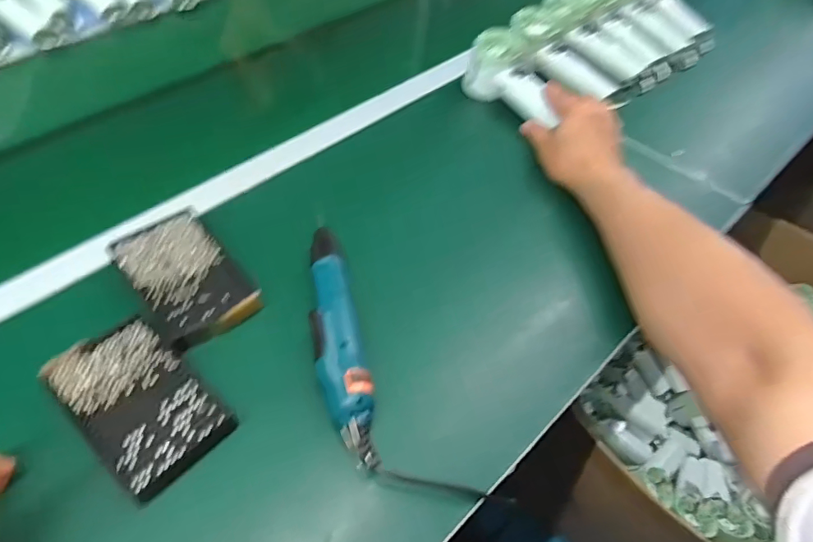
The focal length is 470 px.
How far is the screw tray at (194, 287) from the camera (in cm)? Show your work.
Opposite edges: (151, 224), (226, 331)
Physical size ≈ 12.3 cm
Size in pixels = √((226 − 151)² + (331 − 224)²) = 131 px
Depth = focal length × physical size ÷ size in pixels = 470 × 12.3 ÷ 131 = 44.1 cm
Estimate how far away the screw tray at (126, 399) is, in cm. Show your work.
Opposite edges: (86, 340), (191, 467)
Physical size ≈ 13.2 cm
Size in pixels = √((191 − 86)² + (467 − 340)²) = 165 px
Depth = focal length × physical size ÷ size in pixels = 470 × 13.2 ÷ 165 = 37.6 cm
